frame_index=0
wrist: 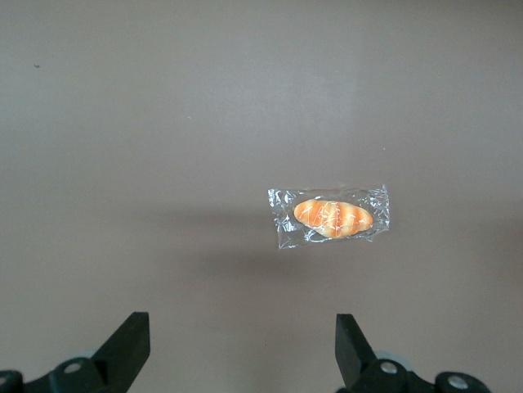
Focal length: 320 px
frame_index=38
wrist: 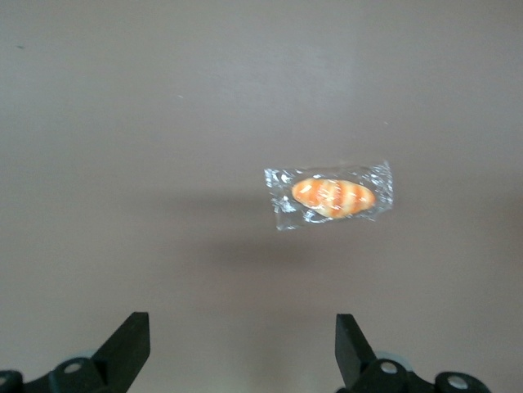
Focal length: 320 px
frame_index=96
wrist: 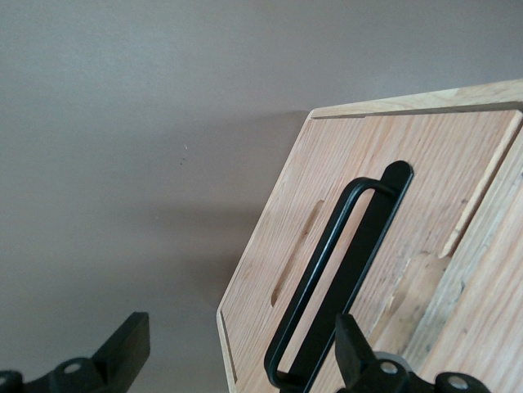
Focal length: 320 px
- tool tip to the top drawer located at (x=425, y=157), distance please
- Roughly 155 mm.
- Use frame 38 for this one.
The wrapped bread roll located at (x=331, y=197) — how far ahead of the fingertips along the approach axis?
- Roughly 338 mm.
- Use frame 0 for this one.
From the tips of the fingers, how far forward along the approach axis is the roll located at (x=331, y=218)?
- Roughly 353 mm.
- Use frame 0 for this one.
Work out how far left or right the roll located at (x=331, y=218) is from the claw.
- Right: 125 mm.
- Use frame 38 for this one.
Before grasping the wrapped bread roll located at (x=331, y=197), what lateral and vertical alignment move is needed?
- Right: 120 mm / up: 2 mm.
